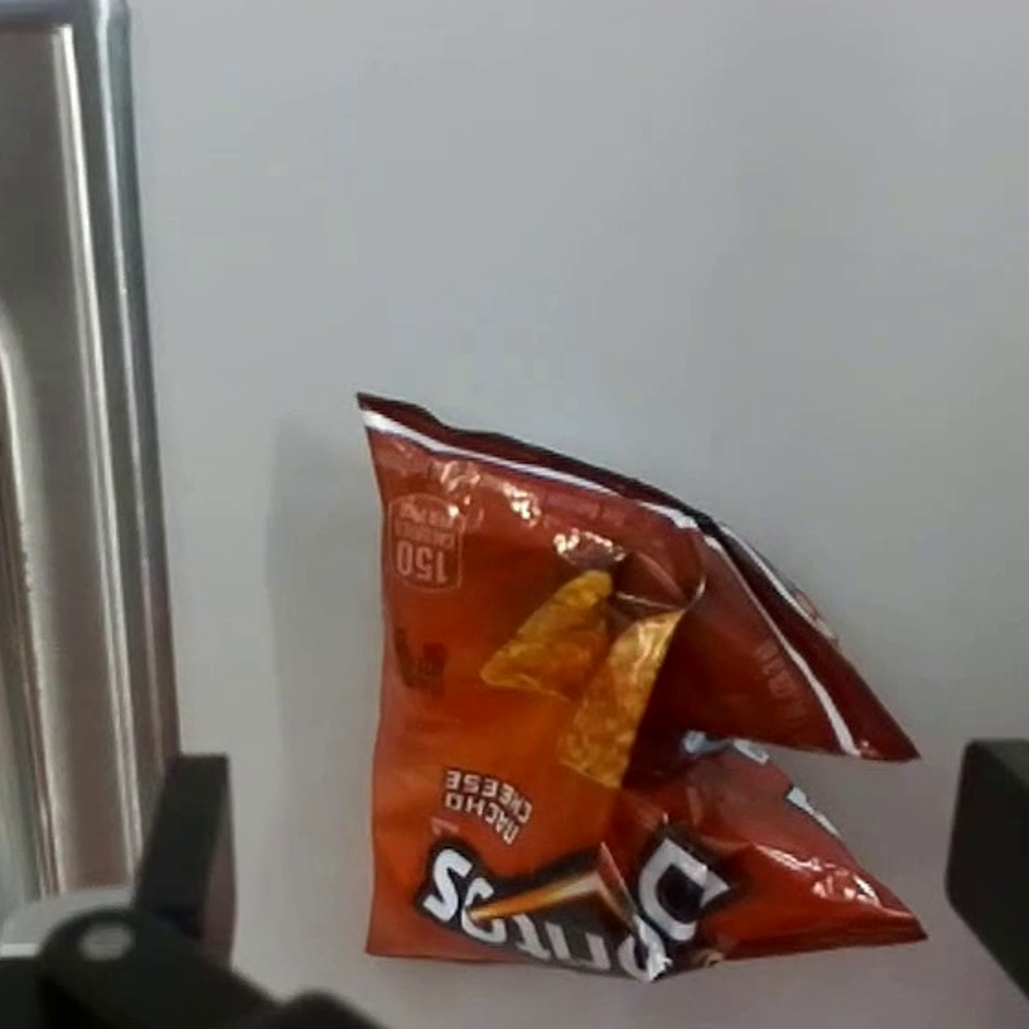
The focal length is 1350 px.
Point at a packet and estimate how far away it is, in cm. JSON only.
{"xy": [514, 737], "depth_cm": 29.3}
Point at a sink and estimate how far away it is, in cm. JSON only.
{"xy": [87, 461], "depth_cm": 30.0}
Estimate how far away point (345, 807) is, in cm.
36.5
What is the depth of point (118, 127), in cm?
27.8
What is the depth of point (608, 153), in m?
0.310
